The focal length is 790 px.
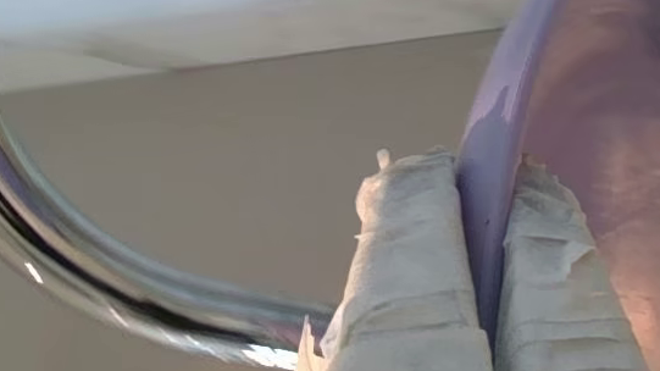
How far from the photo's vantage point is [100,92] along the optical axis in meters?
0.593

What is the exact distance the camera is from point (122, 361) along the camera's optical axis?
0.561 meters

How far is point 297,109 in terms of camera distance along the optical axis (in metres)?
0.602

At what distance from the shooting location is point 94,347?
0.562m

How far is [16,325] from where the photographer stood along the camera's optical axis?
561 millimetres

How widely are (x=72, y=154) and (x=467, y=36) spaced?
31.0 centimetres

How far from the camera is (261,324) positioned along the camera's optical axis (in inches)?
9.23

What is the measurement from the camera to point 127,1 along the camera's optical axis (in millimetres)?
486

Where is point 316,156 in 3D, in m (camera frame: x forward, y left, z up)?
(0.597, 0.009, 0.021)

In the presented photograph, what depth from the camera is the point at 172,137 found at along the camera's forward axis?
590 mm

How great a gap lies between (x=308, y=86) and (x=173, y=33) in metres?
0.113

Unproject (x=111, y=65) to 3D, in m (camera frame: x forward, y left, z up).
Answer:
(0.570, 0.151, 0.084)

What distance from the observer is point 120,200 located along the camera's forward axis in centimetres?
58.0

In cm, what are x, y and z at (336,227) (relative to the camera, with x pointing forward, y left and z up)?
(59.4, -0.6, -3.2)
